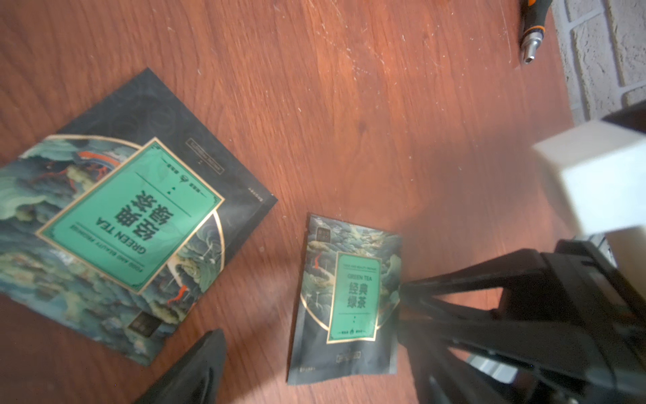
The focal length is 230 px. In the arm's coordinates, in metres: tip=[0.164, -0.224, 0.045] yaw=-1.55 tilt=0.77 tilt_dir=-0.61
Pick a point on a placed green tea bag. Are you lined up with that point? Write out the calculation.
Placed green tea bag: pixel (348, 310)
Where the gripper would land if it went straight down: (284, 312)
Offset right in the picture ≈ 0.044 m
Offset up in the picture ≈ -0.005 m
Picture right, in the arm's axes = (cos(yaw), sin(yaw)) = (cos(-1.55), sin(-1.55)) = (0.021, -1.000)
Picture up, in the arm's axes = (-sin(yaw), cos(yaw)) = (1.000, 0.021)
Move = offset right * picture right + offset up * picture up = 0.044 * (0.021, -1.000) + (-0.005) * (1.000, 0.021) = (-0.004, -0.044) m
Target = tip + move = (0.164, -0.224) + (-0.004, -0.044) = (0.160, -0.268) m
Distance to move = sqrt((-0.004)^2 + (-0.044)^2) = 0.044 m
Lined up (within 0.02 m)? 0.044 >= 0.02, so no
